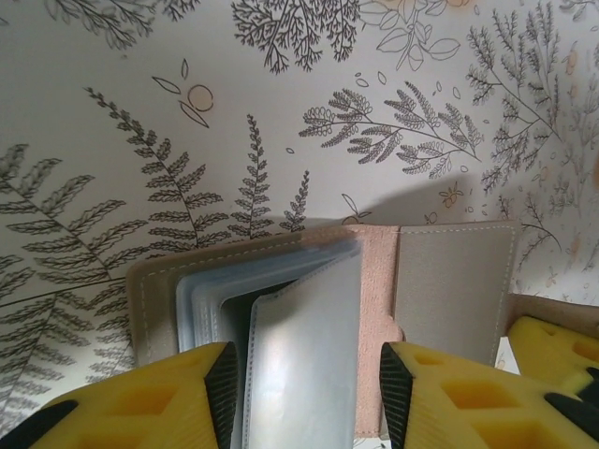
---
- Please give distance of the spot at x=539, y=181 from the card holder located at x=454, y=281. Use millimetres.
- Roughly 112 mm.
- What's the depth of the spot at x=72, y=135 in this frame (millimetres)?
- Roughly 89 mm.
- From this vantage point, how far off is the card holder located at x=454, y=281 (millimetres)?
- Roughly 168 mm.
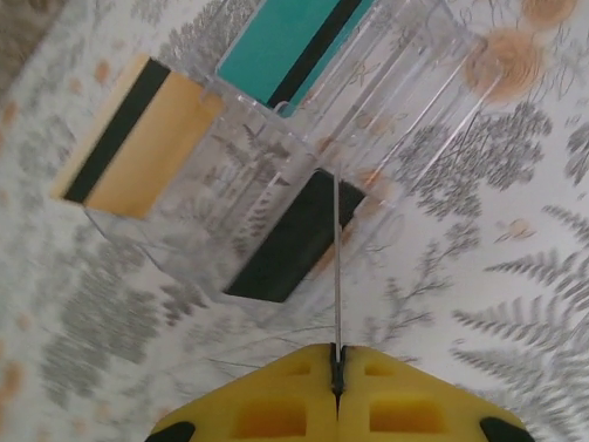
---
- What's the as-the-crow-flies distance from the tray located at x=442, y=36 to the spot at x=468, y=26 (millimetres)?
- Roughly 16 mm.
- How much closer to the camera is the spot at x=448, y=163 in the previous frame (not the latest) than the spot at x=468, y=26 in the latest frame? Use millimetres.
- 83 mm.
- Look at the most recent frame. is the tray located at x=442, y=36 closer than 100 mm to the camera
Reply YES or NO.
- NO.
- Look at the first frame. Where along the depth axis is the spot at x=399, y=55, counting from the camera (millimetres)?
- Roughly 142 mm.
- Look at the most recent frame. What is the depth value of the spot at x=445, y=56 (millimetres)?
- Roughly 260 mm.
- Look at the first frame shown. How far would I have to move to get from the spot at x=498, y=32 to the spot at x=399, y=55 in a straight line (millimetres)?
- Roughly 70 mm.
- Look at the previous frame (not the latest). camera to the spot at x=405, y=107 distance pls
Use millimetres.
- Roughly 150 mm.
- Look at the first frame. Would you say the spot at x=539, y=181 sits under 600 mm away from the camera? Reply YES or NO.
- YES.
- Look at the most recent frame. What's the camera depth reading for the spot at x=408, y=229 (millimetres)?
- Roughly 261 mm.
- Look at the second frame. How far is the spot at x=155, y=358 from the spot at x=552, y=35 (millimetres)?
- Roughly 334 mm.
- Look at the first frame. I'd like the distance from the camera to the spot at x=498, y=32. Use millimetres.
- Roughly 174 mm.
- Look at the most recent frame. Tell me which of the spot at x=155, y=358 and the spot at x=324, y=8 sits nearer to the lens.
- The spot at x=324, y=8.
